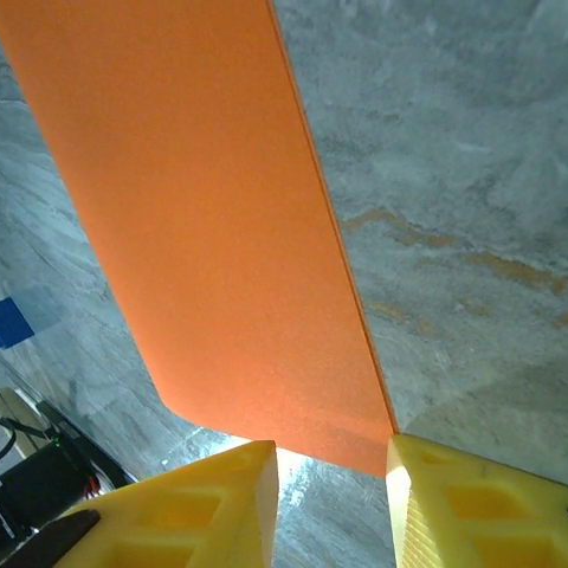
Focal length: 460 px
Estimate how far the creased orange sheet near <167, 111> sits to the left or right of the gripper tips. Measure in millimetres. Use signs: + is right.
-32
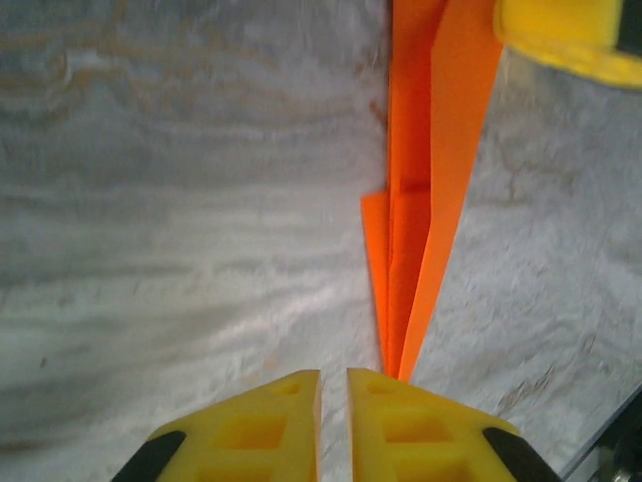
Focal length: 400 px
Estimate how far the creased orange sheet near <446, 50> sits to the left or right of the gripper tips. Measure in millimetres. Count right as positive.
40
